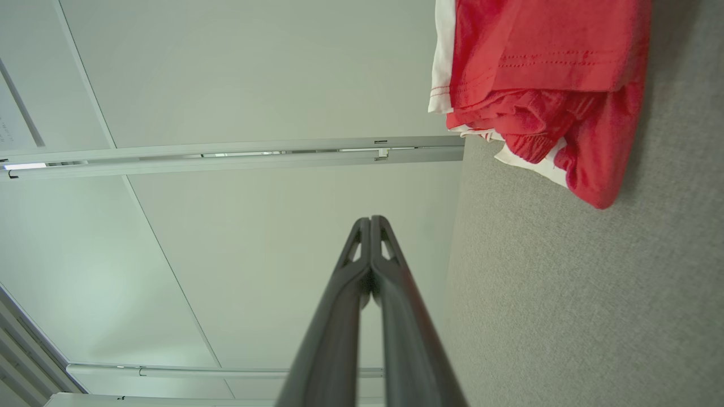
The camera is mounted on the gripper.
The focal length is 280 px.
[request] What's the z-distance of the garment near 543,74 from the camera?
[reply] 5.1 inches.
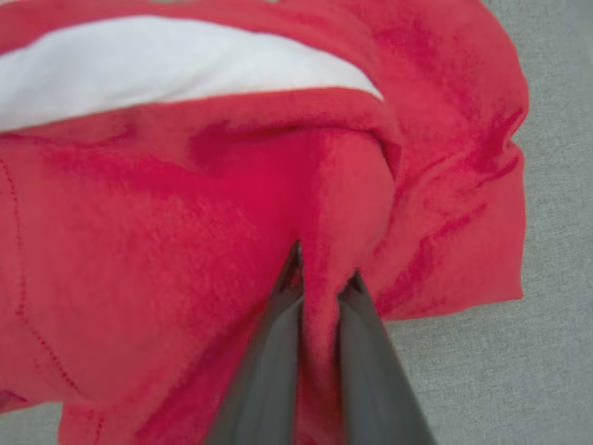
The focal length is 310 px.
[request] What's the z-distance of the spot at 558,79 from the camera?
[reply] 5.0 inches.
